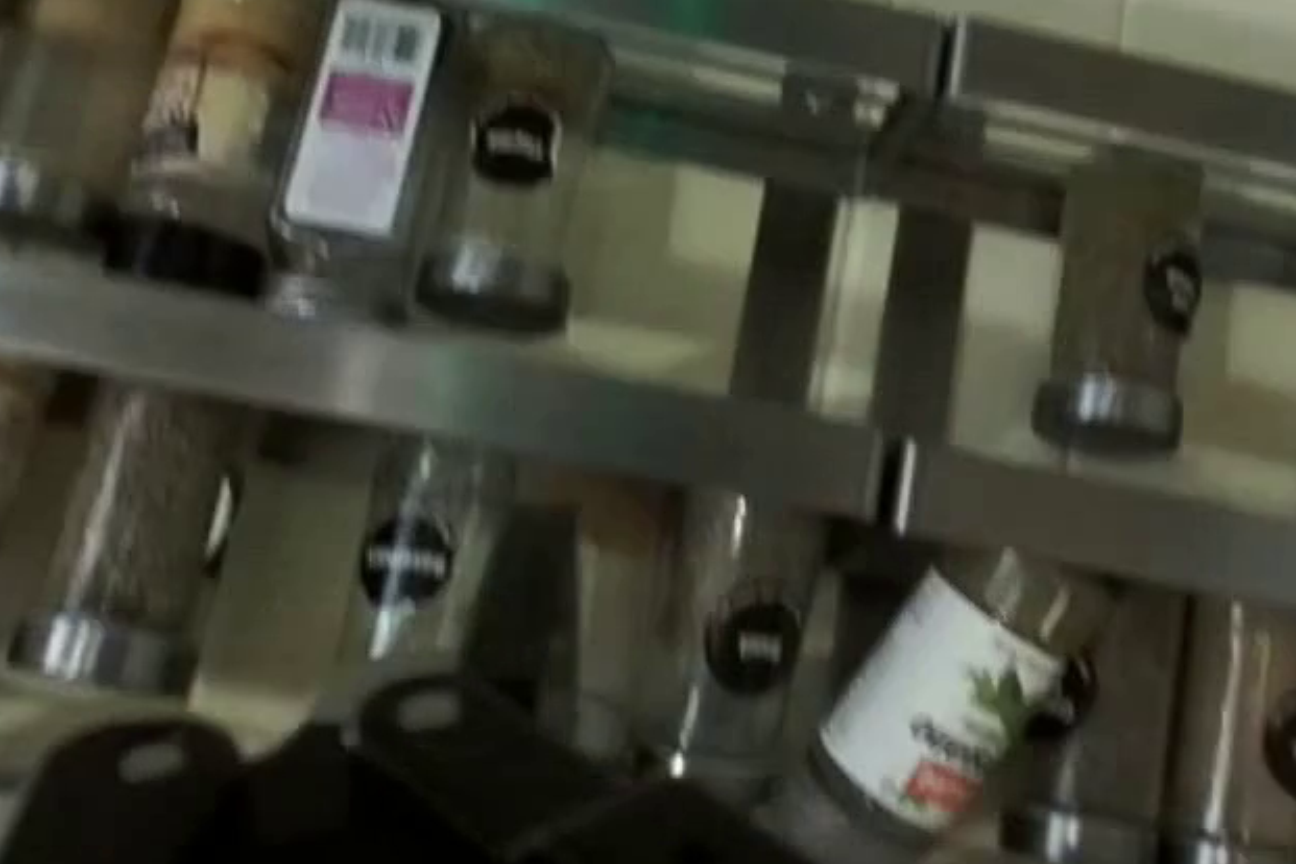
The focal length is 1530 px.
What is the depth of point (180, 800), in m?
0.103
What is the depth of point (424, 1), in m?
0.442
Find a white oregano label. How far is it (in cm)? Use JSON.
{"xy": [956, 679], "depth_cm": 40.0}
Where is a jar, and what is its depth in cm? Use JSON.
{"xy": [1105, 397], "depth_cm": 45.1}
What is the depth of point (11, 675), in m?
0.431
